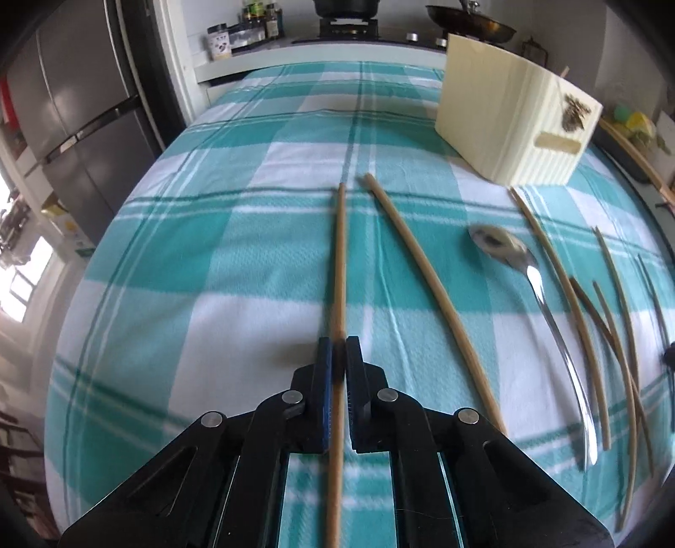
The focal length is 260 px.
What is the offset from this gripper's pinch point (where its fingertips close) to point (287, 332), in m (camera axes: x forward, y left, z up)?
(0.003, 0.025, 0.007)

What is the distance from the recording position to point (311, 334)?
0.133 metres

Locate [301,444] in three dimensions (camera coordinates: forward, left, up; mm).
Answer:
(63, 10, -47)

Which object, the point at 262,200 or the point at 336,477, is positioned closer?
the point at 336,477

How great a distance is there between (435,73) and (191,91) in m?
0.606

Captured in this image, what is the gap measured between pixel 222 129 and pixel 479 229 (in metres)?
0.319

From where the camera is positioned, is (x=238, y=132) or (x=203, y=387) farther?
(x=238, y=132)

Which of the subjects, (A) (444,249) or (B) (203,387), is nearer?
(B) (203,387)

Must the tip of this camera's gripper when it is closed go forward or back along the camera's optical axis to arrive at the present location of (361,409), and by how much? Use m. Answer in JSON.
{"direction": "back", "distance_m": 0.061}

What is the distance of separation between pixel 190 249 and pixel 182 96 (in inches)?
23.87

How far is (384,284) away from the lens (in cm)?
14.7

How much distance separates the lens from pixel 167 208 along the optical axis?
194 mm

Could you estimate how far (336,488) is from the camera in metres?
0.090

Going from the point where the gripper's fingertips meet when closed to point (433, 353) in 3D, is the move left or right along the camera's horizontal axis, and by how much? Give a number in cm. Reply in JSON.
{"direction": "right", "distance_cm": 5.1}

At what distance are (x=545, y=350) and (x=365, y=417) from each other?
131mm

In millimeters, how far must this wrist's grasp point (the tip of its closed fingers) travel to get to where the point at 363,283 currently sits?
40

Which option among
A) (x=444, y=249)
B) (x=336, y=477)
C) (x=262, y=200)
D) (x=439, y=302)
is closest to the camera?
(x=336, y=477)

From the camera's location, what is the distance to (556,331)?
0.394 feet

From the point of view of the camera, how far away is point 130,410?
4.12 inches

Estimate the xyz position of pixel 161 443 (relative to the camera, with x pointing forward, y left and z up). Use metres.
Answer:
(0.097, 0.095, -0.089)

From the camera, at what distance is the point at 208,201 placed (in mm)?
194

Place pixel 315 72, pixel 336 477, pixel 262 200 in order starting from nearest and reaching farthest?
1. pixel 336 477
2. pixel 262 200
3. pixel 315 72

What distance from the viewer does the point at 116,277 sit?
0.511ft

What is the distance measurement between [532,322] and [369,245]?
0.118 meters

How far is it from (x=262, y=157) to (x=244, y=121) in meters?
0.116

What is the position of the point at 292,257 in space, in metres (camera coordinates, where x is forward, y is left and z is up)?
(0.159, 0.027, 0.013)

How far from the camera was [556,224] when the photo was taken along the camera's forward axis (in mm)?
174
